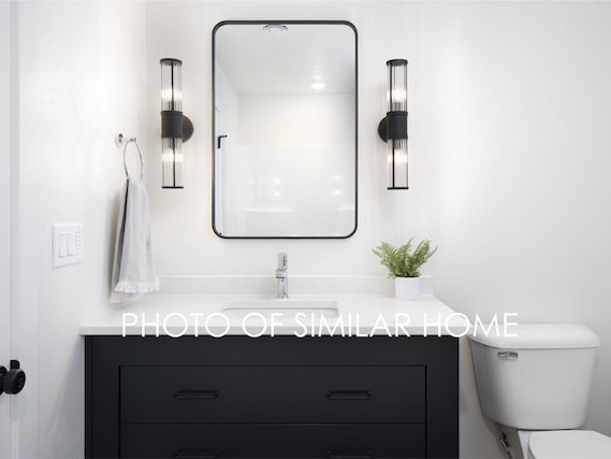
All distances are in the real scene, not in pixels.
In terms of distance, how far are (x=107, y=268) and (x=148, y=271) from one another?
14 centimetres

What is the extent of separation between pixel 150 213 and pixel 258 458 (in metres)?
1.10

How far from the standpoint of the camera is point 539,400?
1767 mm

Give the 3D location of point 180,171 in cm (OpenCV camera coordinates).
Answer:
(-51, -24, 203)

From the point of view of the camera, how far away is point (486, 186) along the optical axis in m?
2.05

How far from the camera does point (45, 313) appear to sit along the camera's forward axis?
1.32m

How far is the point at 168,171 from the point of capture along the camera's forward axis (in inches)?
79.6

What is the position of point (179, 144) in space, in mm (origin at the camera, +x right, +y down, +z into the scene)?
(-507, -343, 2003)

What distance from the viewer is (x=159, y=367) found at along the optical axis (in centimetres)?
152

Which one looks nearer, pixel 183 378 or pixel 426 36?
pixel 183 378

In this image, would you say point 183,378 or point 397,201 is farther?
point 397,201

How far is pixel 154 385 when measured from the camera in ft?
4.98

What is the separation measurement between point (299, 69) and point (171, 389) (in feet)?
4.38

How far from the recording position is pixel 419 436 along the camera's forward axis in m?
1.49

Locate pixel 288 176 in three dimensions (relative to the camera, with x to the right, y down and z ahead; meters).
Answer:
(-0.07, -0.22, 2.07)

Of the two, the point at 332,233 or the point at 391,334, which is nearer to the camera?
the point at 391,334

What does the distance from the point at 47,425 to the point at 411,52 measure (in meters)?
1.86

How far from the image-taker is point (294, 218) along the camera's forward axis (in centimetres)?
207

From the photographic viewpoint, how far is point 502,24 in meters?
2.05

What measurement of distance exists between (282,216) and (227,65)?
2.23 ft

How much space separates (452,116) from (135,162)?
4.33 feet
